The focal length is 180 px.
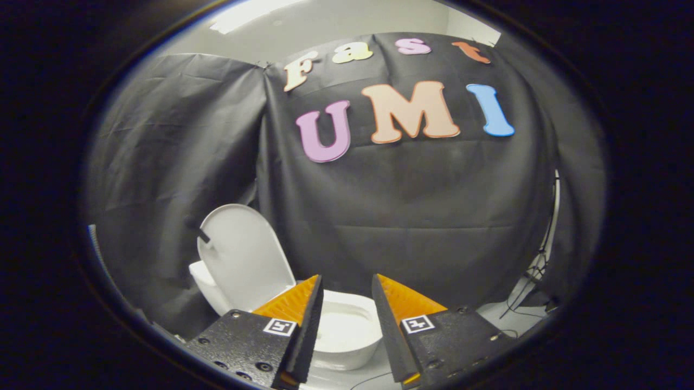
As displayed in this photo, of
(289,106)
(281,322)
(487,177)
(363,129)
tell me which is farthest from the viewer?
(289,106)

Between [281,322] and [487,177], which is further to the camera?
[487,177]

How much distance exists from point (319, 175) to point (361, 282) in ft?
1.805

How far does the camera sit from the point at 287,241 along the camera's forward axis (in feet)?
2.597

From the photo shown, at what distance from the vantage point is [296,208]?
766 millimetres

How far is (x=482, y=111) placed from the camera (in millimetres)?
459

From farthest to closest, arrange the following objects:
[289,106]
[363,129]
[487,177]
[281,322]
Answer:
[289,106], [363,129], [487,177], [281,322]

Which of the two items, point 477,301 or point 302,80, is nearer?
point 477,301

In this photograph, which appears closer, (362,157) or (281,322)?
(281,322)

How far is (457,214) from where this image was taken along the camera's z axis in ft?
1.741

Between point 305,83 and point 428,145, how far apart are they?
0.780 meters

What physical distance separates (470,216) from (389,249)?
331 mm

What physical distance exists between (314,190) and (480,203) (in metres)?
0.661

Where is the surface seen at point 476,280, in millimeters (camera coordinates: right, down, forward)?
(526, 399, 511)

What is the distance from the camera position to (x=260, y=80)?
85.1 centimetres

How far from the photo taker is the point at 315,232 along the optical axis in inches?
28.55

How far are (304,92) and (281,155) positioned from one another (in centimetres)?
43.0

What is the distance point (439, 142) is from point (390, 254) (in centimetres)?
50.9

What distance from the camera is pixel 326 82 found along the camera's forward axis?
0.695m

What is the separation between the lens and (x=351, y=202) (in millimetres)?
661

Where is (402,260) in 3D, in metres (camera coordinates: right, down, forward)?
(0.188, 0.266, 0.601)

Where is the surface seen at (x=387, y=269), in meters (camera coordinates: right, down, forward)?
(0.140, 0.318, 0.621)

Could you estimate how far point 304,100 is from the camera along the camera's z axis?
0.752 m
